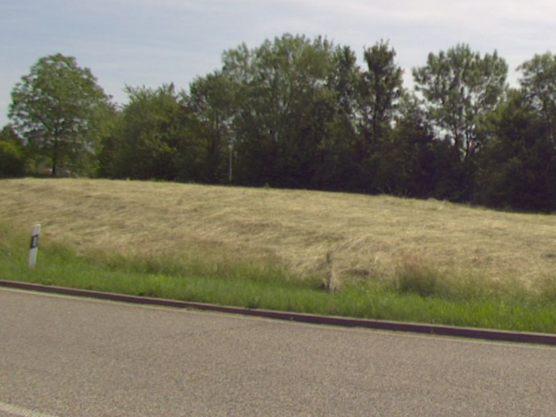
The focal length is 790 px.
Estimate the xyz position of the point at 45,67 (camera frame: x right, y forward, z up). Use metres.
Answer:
(-19.35, 71.46, 11.68)

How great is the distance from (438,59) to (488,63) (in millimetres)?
3259

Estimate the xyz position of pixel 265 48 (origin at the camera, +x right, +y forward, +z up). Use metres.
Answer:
(-0.77, 60.93, 11.81)

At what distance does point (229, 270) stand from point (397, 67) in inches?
1721

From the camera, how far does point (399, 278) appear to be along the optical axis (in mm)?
13612

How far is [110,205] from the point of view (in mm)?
29735

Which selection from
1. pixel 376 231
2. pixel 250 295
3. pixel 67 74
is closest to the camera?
pixel 250 295

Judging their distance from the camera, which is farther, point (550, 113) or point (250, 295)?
point (550, 113)

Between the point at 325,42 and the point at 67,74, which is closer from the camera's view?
the point at 325,42

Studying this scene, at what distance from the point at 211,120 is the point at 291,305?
53.8 m

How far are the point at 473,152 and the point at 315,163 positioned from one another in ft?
41.6

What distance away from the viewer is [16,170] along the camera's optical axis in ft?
232

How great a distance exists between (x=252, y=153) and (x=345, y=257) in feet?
149

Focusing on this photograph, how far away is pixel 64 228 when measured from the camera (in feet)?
86.2

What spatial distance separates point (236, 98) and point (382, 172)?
530 inches

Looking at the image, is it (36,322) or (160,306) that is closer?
(36,322)

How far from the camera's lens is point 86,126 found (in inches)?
2754

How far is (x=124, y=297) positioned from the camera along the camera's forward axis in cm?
1257

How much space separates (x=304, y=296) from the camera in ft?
38.7

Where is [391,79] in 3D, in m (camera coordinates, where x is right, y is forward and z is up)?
(8.06, 55.29, 8.86)

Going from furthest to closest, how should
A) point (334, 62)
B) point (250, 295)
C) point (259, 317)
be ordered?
point (334, 62) > point (250, 295) > point (259, 317)

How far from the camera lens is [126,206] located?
28.3 metres

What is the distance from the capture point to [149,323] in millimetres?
10651
